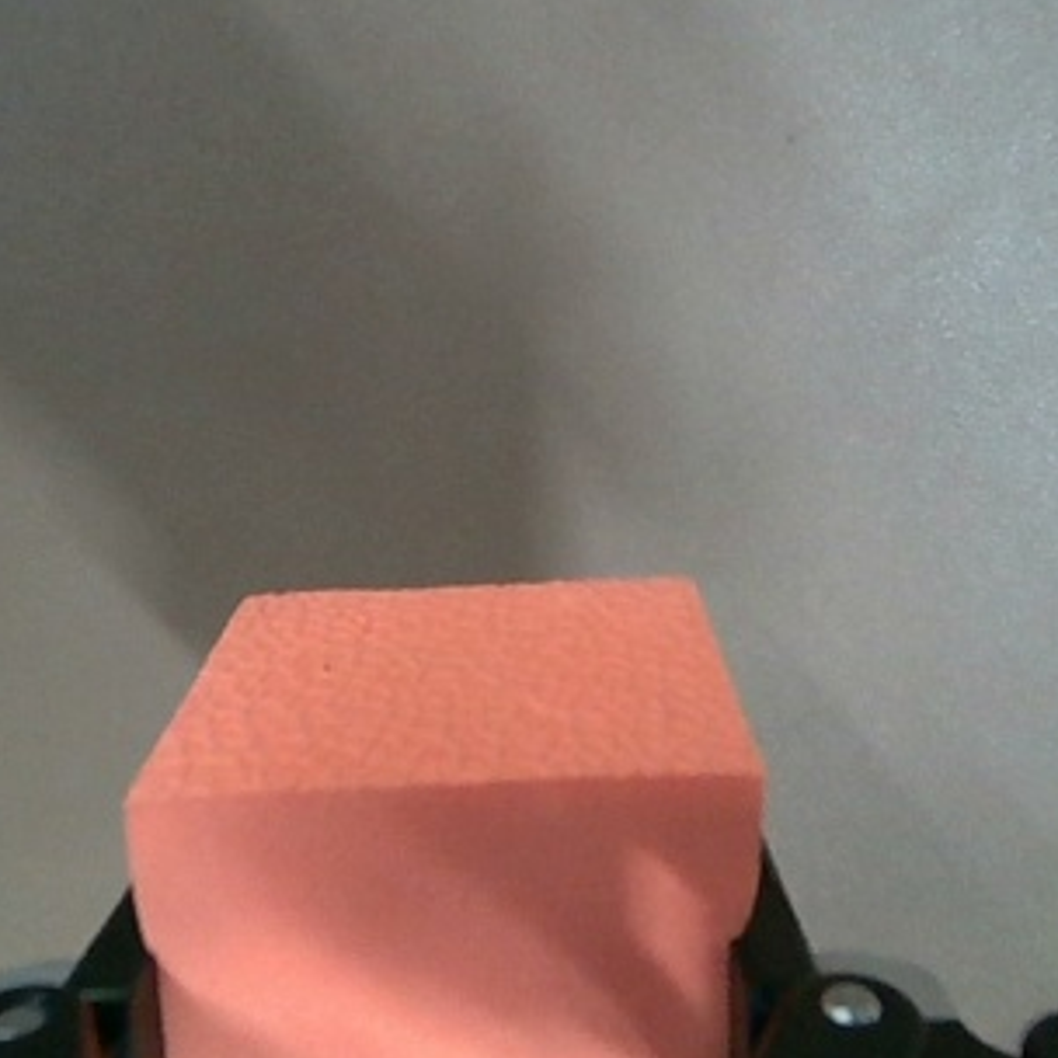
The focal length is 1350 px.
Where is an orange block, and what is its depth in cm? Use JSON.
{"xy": [450, 826], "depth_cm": 12.6}
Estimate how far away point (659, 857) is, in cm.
12.7
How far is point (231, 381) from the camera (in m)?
0.233
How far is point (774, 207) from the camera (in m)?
0.218
